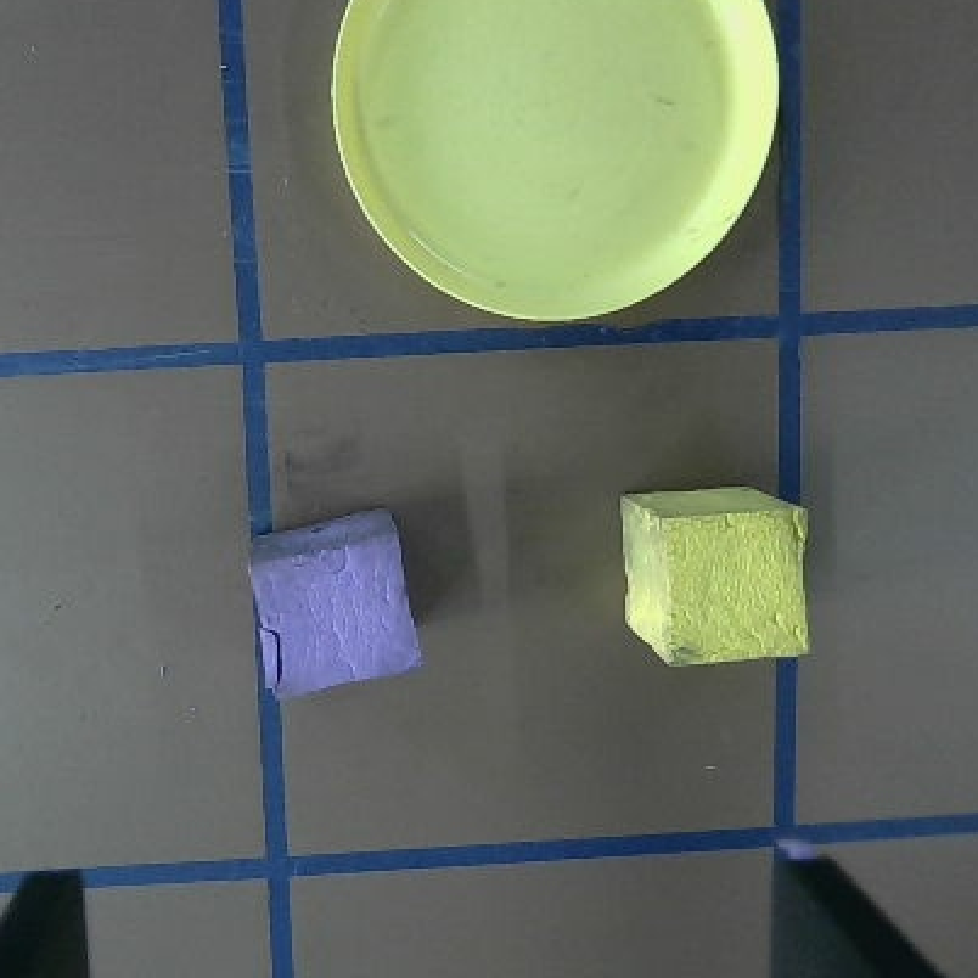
### Teleop here, how wide is the purple block so I can set the jaws in centimeters?
5.9

### How far into the scene is the purple block, counting from the camera in centimeters?
44.6

